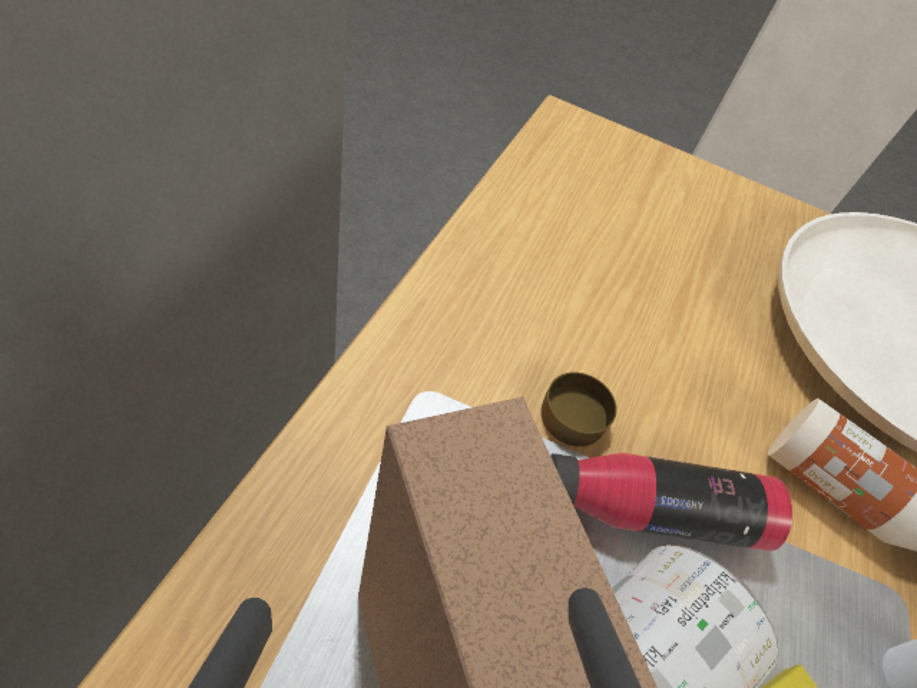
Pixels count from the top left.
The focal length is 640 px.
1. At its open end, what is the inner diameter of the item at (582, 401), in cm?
Approx. 4 cm
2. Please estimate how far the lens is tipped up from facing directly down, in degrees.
Approx. 39°
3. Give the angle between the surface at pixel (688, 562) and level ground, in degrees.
Approx. 39°
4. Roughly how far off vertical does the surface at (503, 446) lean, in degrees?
Approx. 90°
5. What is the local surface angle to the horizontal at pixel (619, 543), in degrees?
Approx. 0°
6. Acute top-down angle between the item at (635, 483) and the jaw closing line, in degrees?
Approx. 6°
